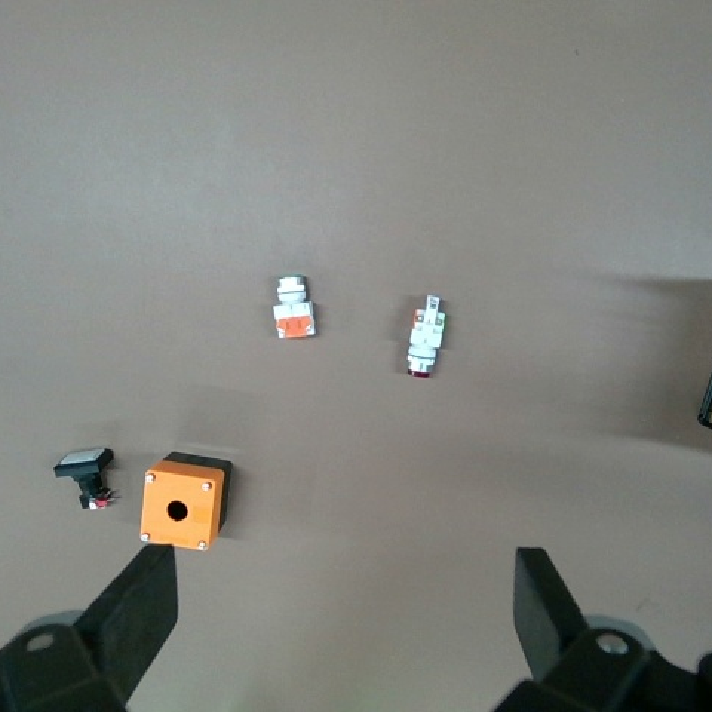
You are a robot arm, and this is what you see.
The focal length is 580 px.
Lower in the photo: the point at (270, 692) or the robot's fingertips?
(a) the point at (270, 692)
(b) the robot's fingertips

(a) the point at (270, 692)

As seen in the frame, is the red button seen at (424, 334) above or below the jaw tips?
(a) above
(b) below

(a) above

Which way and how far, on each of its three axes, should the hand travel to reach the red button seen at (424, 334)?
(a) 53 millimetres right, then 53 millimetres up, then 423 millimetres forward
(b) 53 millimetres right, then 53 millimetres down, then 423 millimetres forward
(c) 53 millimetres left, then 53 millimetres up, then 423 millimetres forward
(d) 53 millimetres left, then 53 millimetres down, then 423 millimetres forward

(a) 53 millimetres right, then 53 millimetres up, then 423 millimetres forward

